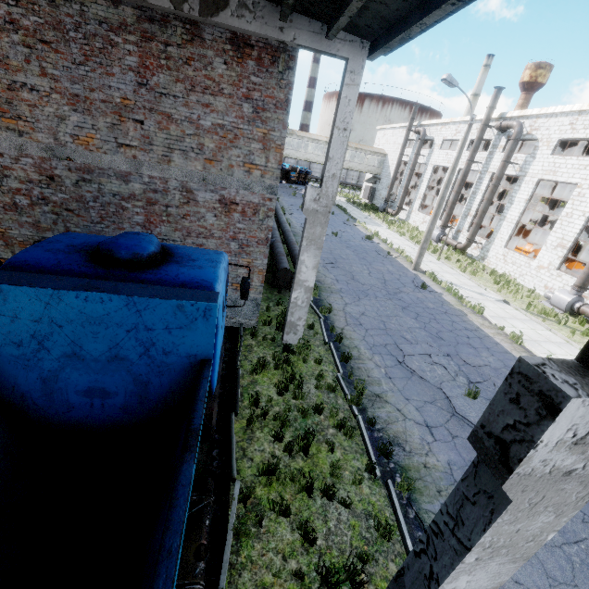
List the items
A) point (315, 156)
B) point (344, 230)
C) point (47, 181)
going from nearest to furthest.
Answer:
point (47, 181) < point (344, 230) < point (315, 156)

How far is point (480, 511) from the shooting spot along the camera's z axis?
6.31 feet

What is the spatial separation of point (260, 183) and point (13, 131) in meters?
5.73

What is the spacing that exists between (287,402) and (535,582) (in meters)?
5.30

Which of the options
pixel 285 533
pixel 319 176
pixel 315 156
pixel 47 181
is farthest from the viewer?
pixel 319 176

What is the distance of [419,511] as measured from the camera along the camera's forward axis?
5.58 meters

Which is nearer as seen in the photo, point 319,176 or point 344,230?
point 344,230

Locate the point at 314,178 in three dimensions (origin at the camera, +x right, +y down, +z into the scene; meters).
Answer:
(4.28, -25.10, 63.89)

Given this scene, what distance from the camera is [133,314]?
360 centimetres

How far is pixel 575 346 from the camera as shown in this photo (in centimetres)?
1340

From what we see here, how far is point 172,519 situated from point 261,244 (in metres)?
7.28

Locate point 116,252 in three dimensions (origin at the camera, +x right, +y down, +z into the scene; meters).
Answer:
(-2.52, -0.60, 4.18)

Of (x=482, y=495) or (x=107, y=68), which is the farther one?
(x=107, y=68)

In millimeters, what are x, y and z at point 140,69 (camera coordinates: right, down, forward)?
(-3447, -5019, 6603)

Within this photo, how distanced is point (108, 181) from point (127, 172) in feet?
1.73

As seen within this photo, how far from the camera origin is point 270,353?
9.07 meters

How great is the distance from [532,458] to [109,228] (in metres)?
9.40

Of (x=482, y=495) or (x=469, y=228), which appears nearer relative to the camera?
(x=482, y=495)

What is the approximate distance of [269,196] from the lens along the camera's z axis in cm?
822

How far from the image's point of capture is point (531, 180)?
21415 mm

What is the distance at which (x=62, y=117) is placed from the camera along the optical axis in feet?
22.3

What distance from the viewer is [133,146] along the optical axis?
7.26 meters

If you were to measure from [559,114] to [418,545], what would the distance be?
28.0 metres
